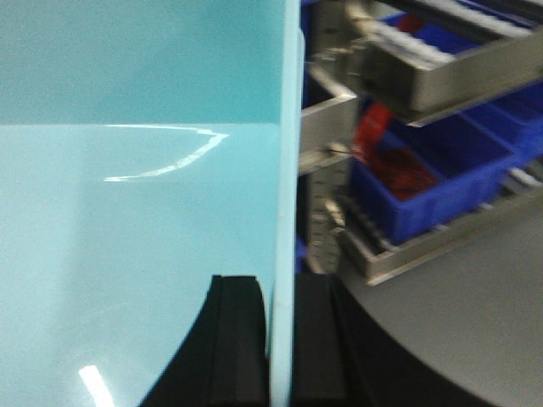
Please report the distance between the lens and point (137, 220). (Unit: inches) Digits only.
8.0
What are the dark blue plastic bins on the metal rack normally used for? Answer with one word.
Storage
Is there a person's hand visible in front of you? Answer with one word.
No
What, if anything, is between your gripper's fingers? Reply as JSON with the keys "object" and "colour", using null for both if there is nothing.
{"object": "edge of a smooth panel or bin wall", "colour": "light blue"}
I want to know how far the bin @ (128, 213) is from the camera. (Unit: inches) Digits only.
8.1
